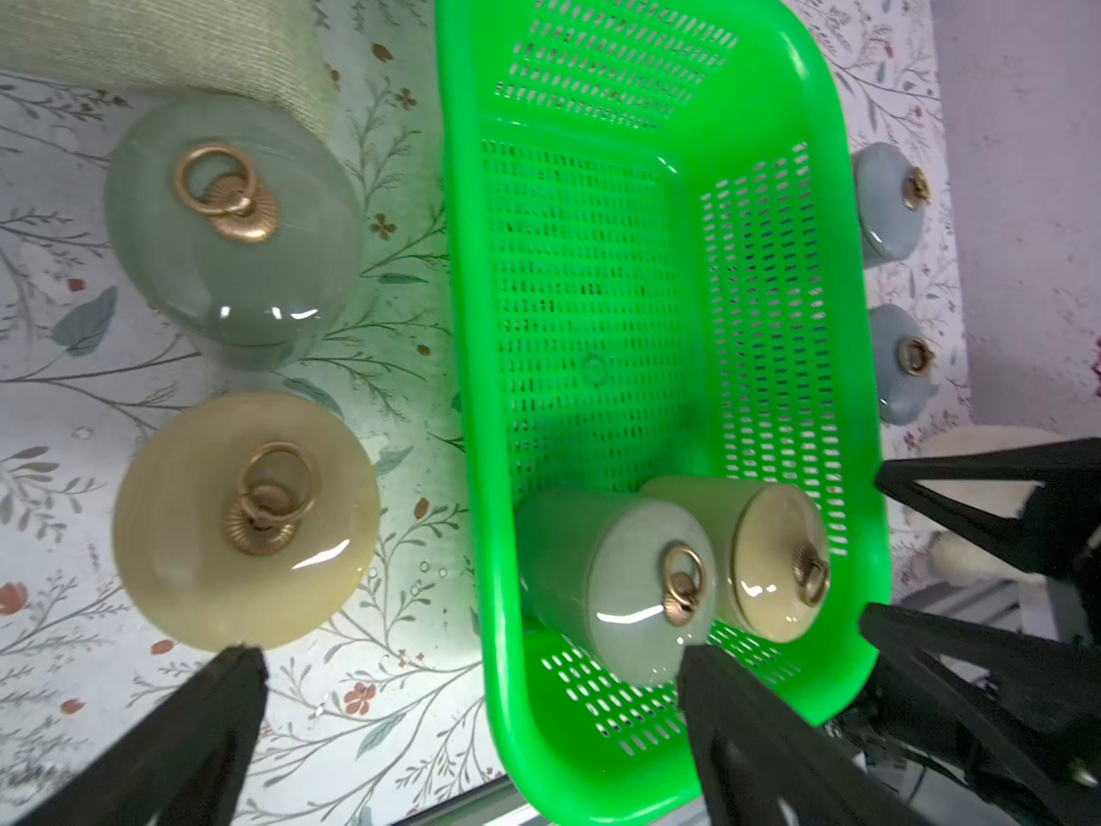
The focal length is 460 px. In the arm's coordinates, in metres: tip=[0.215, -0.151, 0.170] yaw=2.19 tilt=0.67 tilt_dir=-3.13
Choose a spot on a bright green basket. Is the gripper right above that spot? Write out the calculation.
Bright green basket: pixel (660, 282)
Spot straight below the gripper: (359, 533)
Error right in the picture ≈ 0.207 m
Error up in the picture ≈ 0.152 m
Picture right, in the arm's axes = (cos(yaw), sin(yaw)) = (cos(2.19), sin(2.19)) = (-0.580, 0.814)
Picture up, in the arm's axes = (-sin(yaw), cos(yaw)) = (-0.814, -0.580)
Move = error right × picture right + error up × picture up = 0.207 × (-0.580, 0.814) + 0.152 × (-0.814, -0.580) = (-0.244, 0.080) m
New position = tip + move = (0.215, -0.151) + (-0.244, 0.080) = (-0.029, -0.071) m
Length of the move = √((-0.244)² + 0.080²) = 0.257 m
Lined up (within 0.02 m)? 0.257 ≥ 0.02, so no
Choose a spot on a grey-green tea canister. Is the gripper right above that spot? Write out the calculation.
Grey-green tea canister: pixel (614, 555)
Spot straight below the gripper: (359, 533)
Error right in the picture ≈ 0.093 m
Error up in the picture ≈ -0.002 m
Picture right, in the arm's axes = (cos(yaw), sin(yaw)) = (cos(2.19), sin(2.19)) = (-0.580, 0.814)
Picture up, in the arm's axes = (-sin(yaw), cos(yaw)) = (-0.814, -0.580)
Move = error right × picture right + error up × picture up = 0.093 × (-0.580, 0.814) + (-0.002) × (-0.814, -0.580) = (-0.052, 0.077) m
New position = tip + move = (0.215, -0.151) + (-0.052, 0.077) = (0.163, -0.074) m
Length of the move = √((-0.052)² + 0.077²) = 0.093 m
Lined up (within 0.02 m)? 0.093 ≥ 0.02, so no
